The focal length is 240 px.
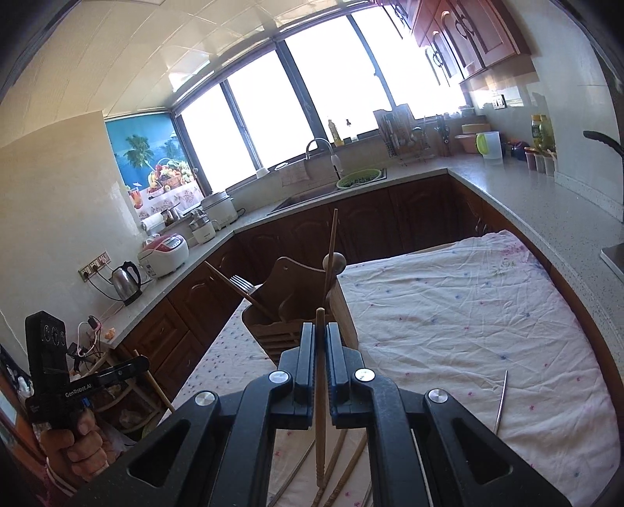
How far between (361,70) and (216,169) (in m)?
1.704

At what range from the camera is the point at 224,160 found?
6.983 feet

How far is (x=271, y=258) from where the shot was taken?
5.451ft

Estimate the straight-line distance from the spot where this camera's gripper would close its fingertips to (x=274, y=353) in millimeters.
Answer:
282

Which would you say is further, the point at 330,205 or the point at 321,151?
the point at 321,151

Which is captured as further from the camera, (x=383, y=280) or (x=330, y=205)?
(x=330, y=205)

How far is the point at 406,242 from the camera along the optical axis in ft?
4.416

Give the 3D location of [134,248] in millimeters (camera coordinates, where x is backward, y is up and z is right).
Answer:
(-1360, 137, -1315)

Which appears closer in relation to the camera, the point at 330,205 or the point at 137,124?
the point at 330,205

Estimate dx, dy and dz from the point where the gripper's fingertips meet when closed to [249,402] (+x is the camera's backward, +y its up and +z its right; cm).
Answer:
(6.6, -0.5, -2.2)

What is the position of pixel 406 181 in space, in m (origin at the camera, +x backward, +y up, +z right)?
(-1.161, 0.460, 0.473)

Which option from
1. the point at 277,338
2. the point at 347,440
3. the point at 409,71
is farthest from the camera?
the point at 409,71

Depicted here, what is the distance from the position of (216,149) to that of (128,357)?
207.9 cm

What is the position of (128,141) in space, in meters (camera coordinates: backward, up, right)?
(-1.388, 1.104, -1.649)

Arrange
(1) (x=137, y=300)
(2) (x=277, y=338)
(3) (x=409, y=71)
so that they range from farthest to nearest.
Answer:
1. (3) (x=409, y=71)
2. (1) (x=137, y=300)
3. (2) (x=277, y=338)

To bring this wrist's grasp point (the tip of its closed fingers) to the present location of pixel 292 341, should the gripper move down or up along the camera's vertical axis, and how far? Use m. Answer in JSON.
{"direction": "down", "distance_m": 0.075}

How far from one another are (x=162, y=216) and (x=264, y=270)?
981mm

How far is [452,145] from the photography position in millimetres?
1277

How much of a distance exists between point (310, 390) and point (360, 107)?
6.700 ft

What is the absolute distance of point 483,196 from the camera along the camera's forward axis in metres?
0.642

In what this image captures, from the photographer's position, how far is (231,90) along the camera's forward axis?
1726 millimetres

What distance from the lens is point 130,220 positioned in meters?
1.345

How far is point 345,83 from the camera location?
1.514 metres

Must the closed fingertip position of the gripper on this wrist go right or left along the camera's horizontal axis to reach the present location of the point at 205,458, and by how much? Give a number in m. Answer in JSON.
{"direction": "left", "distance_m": 0.032}

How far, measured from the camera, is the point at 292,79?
1.572 meters

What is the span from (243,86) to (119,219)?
1.586 m

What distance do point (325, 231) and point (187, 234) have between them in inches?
46.35
